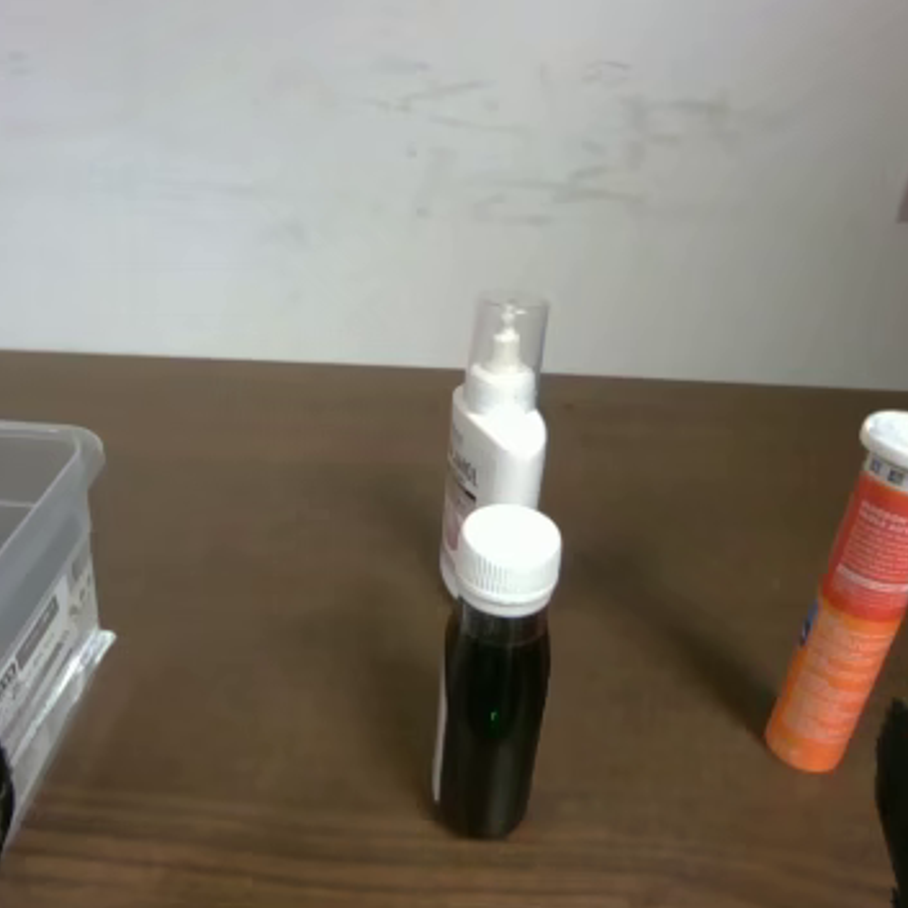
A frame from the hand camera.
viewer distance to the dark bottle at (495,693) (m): 0.25
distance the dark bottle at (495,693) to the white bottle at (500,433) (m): 0.12
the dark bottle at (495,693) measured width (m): 0.03
